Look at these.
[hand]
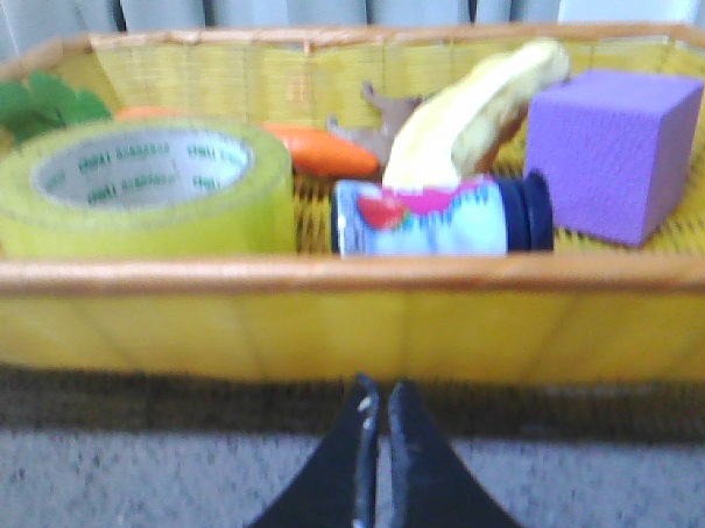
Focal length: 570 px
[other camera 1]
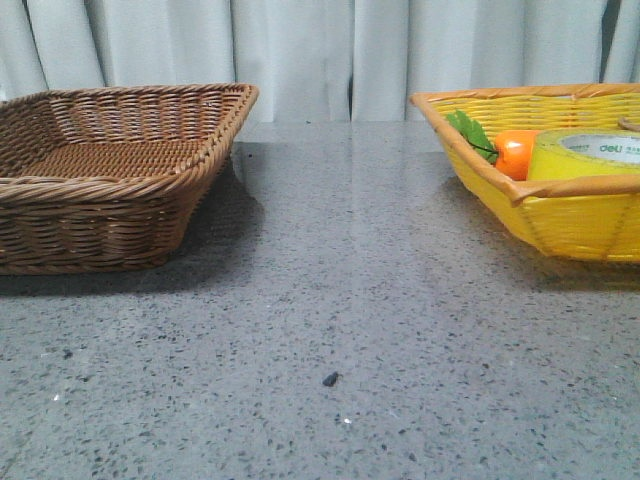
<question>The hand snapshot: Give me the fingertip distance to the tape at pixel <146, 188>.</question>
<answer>19.8 centimeters</answer>
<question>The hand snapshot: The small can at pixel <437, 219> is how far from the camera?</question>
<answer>20.3 centimeters</answer>
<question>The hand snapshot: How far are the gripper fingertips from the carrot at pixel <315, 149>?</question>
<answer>21.2 centimeters</answer>
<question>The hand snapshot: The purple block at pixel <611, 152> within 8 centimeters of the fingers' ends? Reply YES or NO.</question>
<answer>NO</answer>
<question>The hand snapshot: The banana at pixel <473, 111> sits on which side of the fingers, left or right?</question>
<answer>right</answer>
